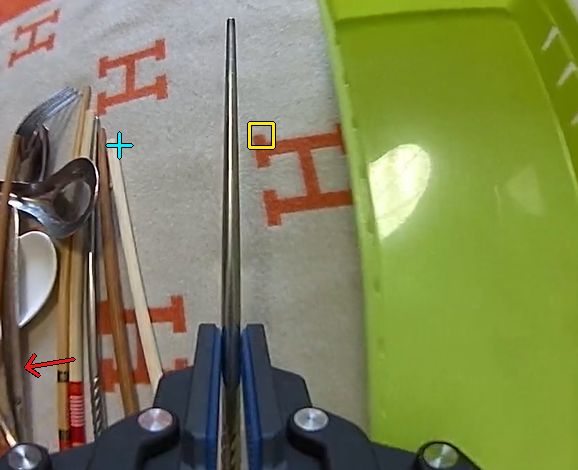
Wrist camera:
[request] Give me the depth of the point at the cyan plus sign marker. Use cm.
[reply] 21.0
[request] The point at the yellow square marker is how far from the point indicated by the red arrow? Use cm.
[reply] 17.7
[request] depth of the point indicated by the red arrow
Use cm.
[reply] 18.9
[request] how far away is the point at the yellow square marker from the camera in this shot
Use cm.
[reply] 19.7
